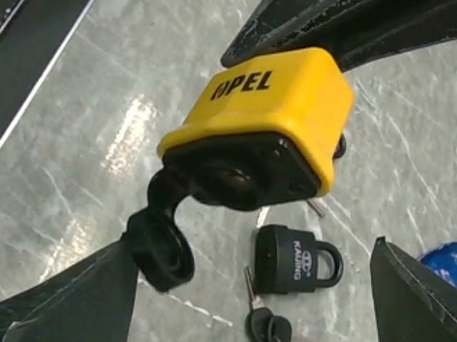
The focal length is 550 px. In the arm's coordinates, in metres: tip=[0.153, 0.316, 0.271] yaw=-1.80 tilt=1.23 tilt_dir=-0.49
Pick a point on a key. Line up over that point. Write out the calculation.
Key: pixel (280, 331)
Where the gripper would land: (36, 303)
Error right in the image ≈ 0.189 m
Error up in the image ≈ -0.015 m
Image right, in the arm's axes = (cos(yaw), sin(yaw)) = (cos(-1.80), sin(-1.80)) = (-0.227, -0.974)
Image up, in the arm's axes = (-sin(yaw), cos(yaw)) = (0.974, -0.227)
Move = error right · image right + error up · image up = 0.189 · (-0.227, -0.974) + (-0.015) · (0.974, -0.227) = (-0.058, -0.181) m
Goal = tip + move = (0.153, 0.316) + (-0.058, -0.181) = (0.095, 0.135) m
Distance to move = √((-0.058)² + (-0.181)²) = 0.190 m
Lined up before the move (within 0.02 m)? 0.190 ≥ 0.02, so no
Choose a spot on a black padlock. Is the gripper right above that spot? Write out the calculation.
Black padlock: pixel (285, 254)
Where the gripper would land: (36, 303)
Error right in the image ≈ 0.180 m
Error up in the image ≈ 0.045 m
Image right, in the arm's axes = (cos(yaw), sin(yaw)) = (cos(-1.80), sin(-1.80)) = (-0.227, -0.974)
Image up, in the arm's axes = (-sin(yaw), cos(yaw)) = (0.974, -0.227)
Move = error right · image right + error up · image up = 0.180 · (-0.227, -0.974) + 0.045 · (0.974, -0.227) = (0.003, -0.186) m
Goal = tip + move = (0.153, 0.316) + (0.003, -0.186) = (0.156, 0.130) m
Distance to move = √(0.003² + (-0.186)²) = 0.186 m
Lined up (within 0.02 m)? 0.186 ≥ 0.02, so no
